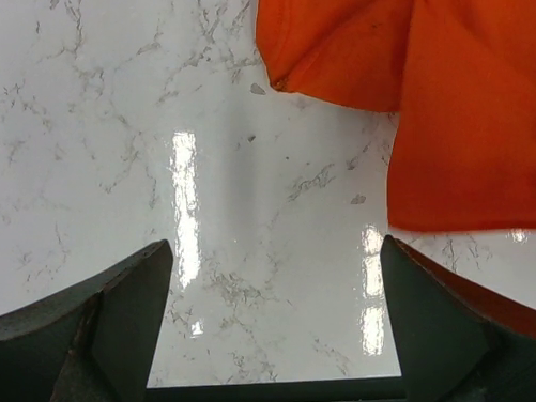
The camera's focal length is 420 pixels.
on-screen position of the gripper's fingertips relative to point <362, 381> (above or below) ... above
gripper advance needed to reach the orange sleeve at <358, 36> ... 17.4 centimeters
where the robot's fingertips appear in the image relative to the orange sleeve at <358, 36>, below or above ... below
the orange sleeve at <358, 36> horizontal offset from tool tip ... 5.4 centimeters to the right
